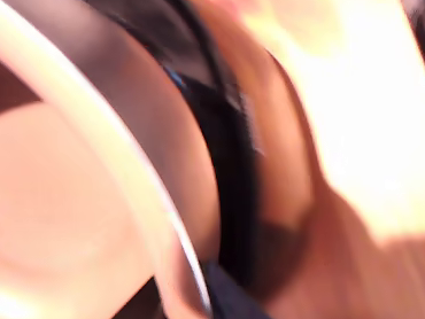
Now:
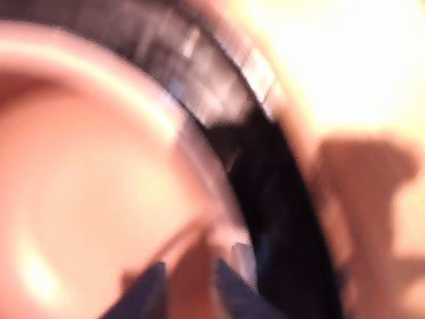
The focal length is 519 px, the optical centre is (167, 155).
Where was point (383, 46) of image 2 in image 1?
[362, 58]
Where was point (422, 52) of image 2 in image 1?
[394, 64]
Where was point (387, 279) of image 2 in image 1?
[352, 255]
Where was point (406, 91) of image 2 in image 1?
[379, 96]
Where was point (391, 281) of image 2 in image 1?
[355, 257]
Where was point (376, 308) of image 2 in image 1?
[341, 279]
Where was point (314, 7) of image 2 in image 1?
[309, 24]
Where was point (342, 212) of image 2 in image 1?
[319, 194]
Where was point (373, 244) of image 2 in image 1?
[343, 224]
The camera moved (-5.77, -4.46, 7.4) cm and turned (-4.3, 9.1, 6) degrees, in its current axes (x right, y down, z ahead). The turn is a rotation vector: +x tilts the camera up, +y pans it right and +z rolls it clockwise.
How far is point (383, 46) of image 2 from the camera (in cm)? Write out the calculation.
Same point in image 1: (362, 58)
Lens distortion: small
Without the rotation = (362, 58) rotated by (4.3, -9.1, -6) degrees = (263, 7)
Shift in x = 263 − 383 = -120 px
Pixels from centre = 263 − 167 = 96 px
Depth = (focal length × move right − pixels from centre × move ahead) / shift = (519 × (-5.77) − 96 × 7.4) / (-120) = (-2994.63 − 710.4) / (-120) = -3705.03 / (-120) = 30.9 cm
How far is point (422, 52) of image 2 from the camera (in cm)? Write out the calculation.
Same point in image 1: (394, 64)
Lens distortion: small
Without the rotation = (394, 64) rotated by (4.3, -9.1, -6) degrees = (292, 11)
Shift in x = 292 − 422 = -130 px
Pixels from centre = 292 − 167 = 125 px
Depth = (focal length × move right − pixels from centre × move ahead) / shift = (519 × (-5.77) − 125 × 7.4) / (-130) = (-2994.63 − 925) / (-130) = -3919.63 / (-130) = 30.2 cm
